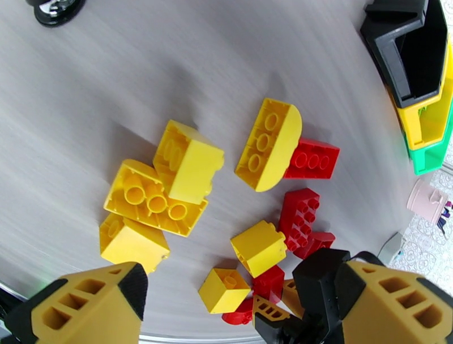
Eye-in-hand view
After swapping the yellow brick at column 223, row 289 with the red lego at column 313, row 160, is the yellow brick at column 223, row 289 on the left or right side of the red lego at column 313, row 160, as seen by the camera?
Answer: Right
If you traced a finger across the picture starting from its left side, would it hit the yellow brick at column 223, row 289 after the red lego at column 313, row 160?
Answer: No
